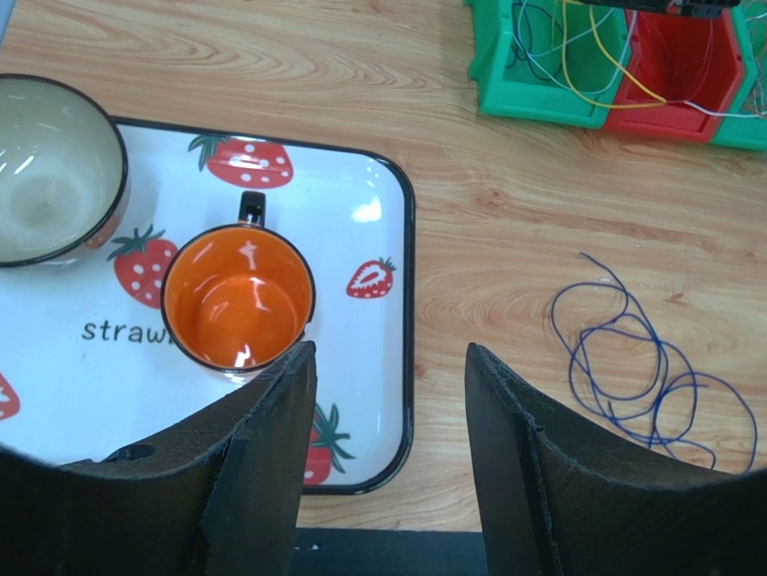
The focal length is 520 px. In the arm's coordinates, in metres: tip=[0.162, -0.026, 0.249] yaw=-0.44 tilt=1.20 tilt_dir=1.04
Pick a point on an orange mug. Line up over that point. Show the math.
Orange mug: pixel (235, 301)
Spot straight below the gripper: (318, 421)
Offset right in the image ≈ -0.066 m
Offset up in the image ≈ 0.082 m
Image right, in the arm's axes = (cos(yaw), sin(yaw)) = (cos(-0.44), sin(-0.44)) = (0.905, -0.426)
Image up, in the arm's axes = (-sin(yaw), cos(yaw)) = (0.426, 0.905)
Move = offset right * image right + offset up * image up = -0.066 * (0.905, -0.426) + 0.082 * (0.426, 0.905) = (-0.025, 0.102) m
Target = tip + move = (0.162, -0.026) + (-0.025, 0.102) = (0.137, 0.076) m
Length of the move = sqrt((-0.025)^2 + 0.102^2) = 0.105 m
Lined up already (within 0.02 m)? 0.105 >= 0.02, so no
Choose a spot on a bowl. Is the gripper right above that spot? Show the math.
Bowl: pixel (0, 168)
Spot straight below the gripper: (318, 421)
Offset right in the image ≈ -0.224 m
Offset up in the image ≈ 0.154 m
Image right, in the arm's axes = (cos(yaw), sin(yaw)) = (cos(-0.44), sin(-0.44)) = (0.905, -0.426)
Image up, in the arm's axes = (-sin(yaw), cos(yaw)) = (0.426, 0.905)
Move = offset right * image right + offset up * image up = -0.224 * (0.905, -0.426) + 0.154 * (0.426, 0.905) = (-0.137, 0.235) m
Target = tip + move = (0.162, -0.026) + (-0.137, 0.235) = (0.025, 0.209) m
Length of the move = sqrt((-0.137)^2 + 0.235^2) = 0.272 m
Lined up (within 0.02 m)? 0.272 >= 0.02, so no
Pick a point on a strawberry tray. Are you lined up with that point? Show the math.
Strawberry tray: pixel (404, 240)
Spot straight below the gripper: (318, 421)
Offset right in the image ≈ 0.060 m
Offset up in the image ≈ 0.142 m
Image right, in the arm's axes = (cos(yaw), sin(yaw)) = (cos(-0.44), sin(-0.44)) = (0.905, -0.426)
Image up, in the arm's axes = (-sin(yaw), cos(yaw)) = (0.426, 0.905)
Move = offset right * image right + offset up * image up = 0.060 * (0.905, -0.426) + 0.142 * (0.426, 0.905) = (0.115, 0.103) m
Target = tip + move = (0.162, -0.026) + (0.115, 0.103) = (0.277, 0.077) m
Length of the move = sqrt(0.115^2 + 0.103^2) = 0.154 m
Lined up (within 0.02 m)? 0.154 >= 0.02, so no
